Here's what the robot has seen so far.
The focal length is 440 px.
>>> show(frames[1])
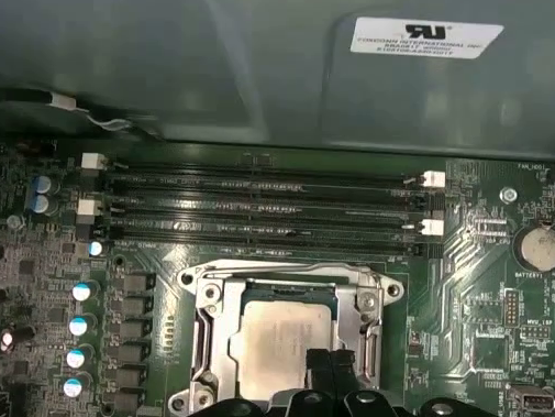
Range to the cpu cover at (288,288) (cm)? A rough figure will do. 20
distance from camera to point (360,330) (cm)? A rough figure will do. 19
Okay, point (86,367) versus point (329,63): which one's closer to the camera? point (329,63)
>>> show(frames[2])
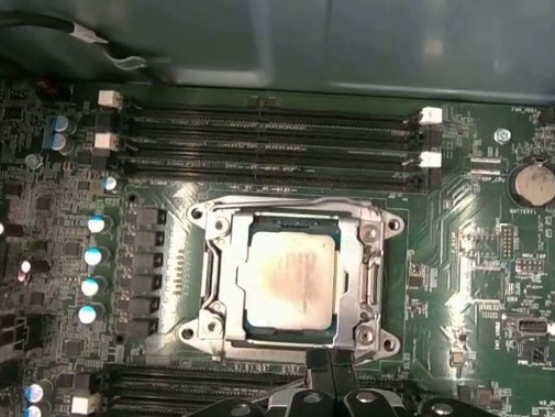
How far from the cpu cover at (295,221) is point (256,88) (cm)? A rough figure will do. 7
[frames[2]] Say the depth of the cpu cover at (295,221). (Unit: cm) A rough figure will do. 21
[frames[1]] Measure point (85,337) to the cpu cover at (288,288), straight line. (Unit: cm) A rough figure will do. 10
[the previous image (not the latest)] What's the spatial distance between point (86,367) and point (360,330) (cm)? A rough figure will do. 12
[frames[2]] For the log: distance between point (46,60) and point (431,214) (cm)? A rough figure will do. 19
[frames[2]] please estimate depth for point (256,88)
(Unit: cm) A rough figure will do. 22
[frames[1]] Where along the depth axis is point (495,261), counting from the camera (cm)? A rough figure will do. 20
